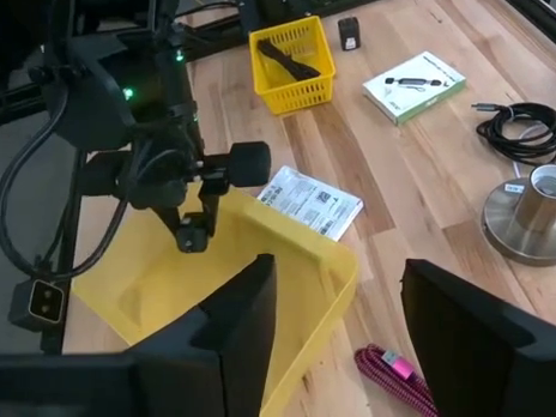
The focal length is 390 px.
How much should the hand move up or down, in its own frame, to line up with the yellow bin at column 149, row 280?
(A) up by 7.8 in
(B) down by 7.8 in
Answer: (B)
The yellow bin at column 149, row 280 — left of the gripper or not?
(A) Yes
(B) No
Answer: (A)
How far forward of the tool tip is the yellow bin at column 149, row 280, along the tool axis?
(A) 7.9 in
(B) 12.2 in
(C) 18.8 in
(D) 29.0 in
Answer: (B)
